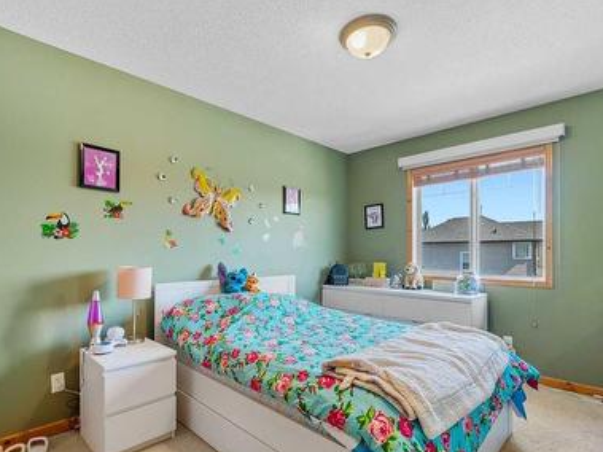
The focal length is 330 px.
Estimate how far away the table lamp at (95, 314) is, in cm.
208.6
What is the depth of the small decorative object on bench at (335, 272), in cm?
404.1
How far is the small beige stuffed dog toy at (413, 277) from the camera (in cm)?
359.8
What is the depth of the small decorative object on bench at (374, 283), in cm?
384.7
